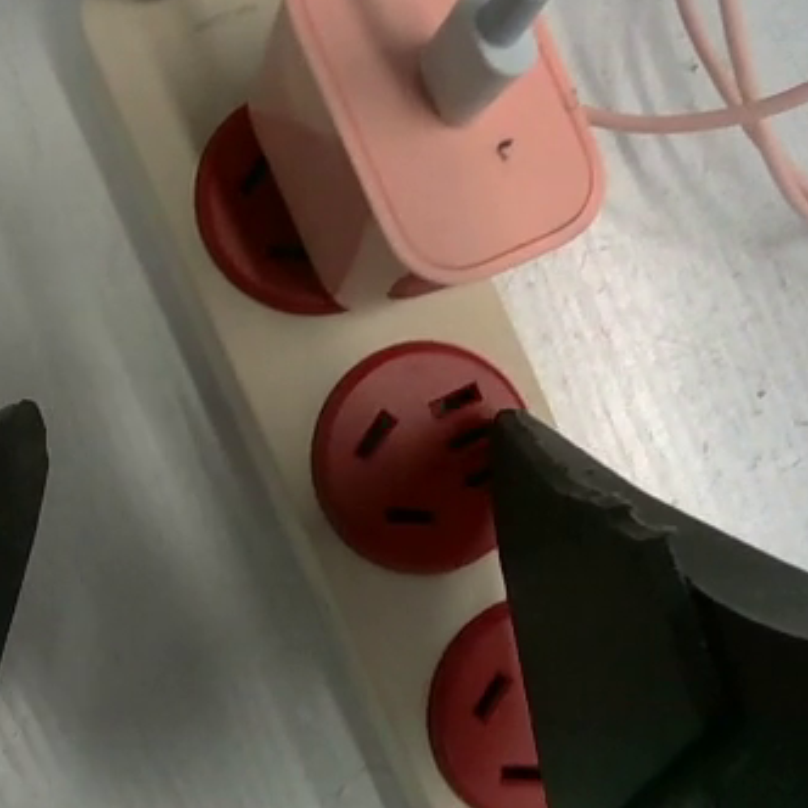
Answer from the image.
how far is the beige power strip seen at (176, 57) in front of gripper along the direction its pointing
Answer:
4.3 centimetres along the approach axis.
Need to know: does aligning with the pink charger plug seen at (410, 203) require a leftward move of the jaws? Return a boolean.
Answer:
false
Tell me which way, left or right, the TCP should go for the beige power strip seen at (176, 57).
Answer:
Left, that's it.
